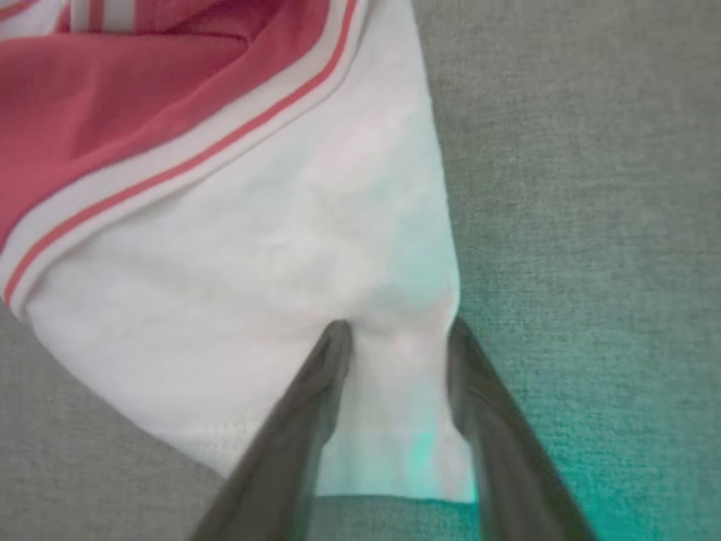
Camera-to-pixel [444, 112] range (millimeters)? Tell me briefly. Its depth is about 107 millimetres.
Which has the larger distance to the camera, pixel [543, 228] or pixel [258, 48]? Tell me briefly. Pixel [258, 48], by depth.
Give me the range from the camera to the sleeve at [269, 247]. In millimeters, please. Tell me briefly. I'd estimate 112 millimetres.
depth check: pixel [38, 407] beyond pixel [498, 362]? Yep.
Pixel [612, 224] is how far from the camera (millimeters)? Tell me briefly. Its depth is about 88 millimetres.
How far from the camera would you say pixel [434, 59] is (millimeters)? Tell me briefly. 112 millimetres from the camera.
